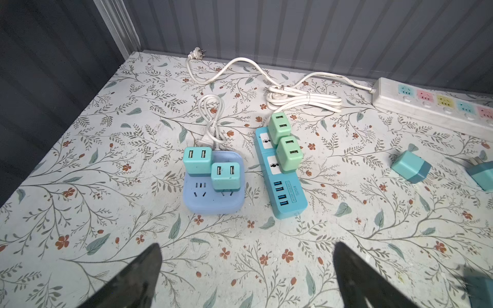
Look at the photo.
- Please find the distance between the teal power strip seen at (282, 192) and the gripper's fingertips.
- 7.5 inches
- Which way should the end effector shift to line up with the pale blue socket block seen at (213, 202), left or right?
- left
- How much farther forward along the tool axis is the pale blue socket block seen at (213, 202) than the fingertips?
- 5.6 inches
